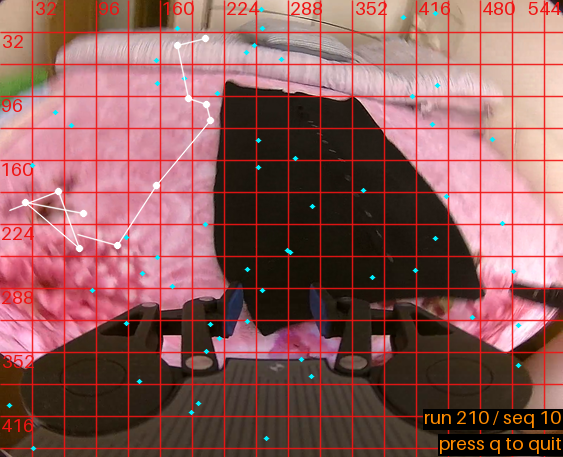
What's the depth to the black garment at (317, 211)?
32.7 centimetres

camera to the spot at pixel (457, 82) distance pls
77.5 centimetres

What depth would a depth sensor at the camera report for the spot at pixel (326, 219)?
31.9 centimetres

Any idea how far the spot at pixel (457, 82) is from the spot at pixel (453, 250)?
91.8 centimetres

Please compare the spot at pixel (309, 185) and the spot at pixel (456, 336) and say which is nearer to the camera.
the spot at pixel (456, 336)

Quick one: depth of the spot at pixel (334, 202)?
34.8 centimetres

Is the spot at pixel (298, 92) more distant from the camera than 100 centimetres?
no

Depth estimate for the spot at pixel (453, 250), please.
32.5 centimetres

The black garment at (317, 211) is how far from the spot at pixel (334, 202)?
3.7 centimetres

